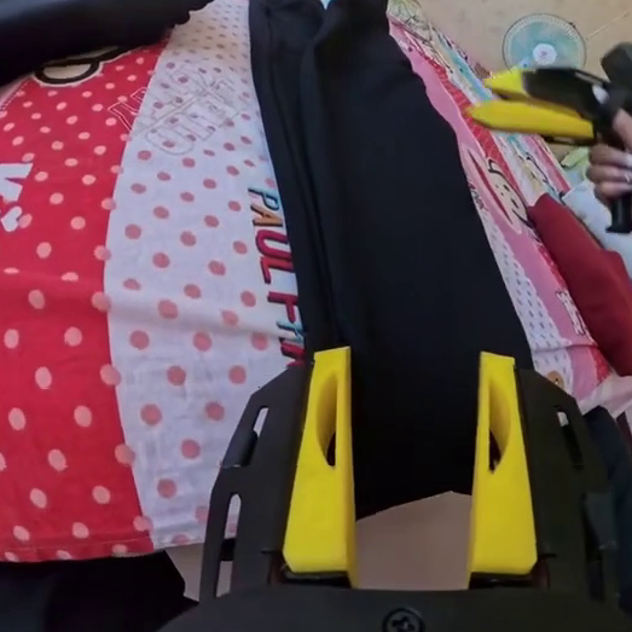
### Less than 100 mm between the lens and pixel (265, 322)? True or false?
false

### How far away from the viewer does pixel (206, 448) sit (millimetres)?
166

### How far into the scene is pixel (364, 302), counting from the camera (millimetres)?
230

### Camera distance of pixel (531, 570) (millimetres)?
45

### I want to know how far pixel (245, 335) is from the camera. Use millimetres.
194

### checking depth order, pixel (325, 479) or pixel (389, 607) nearer the camera?
pixel (389, 607)

### Could you tell me how far apart pixel (206, 448) and pixel (364, 302) really are (millimetres)?
133

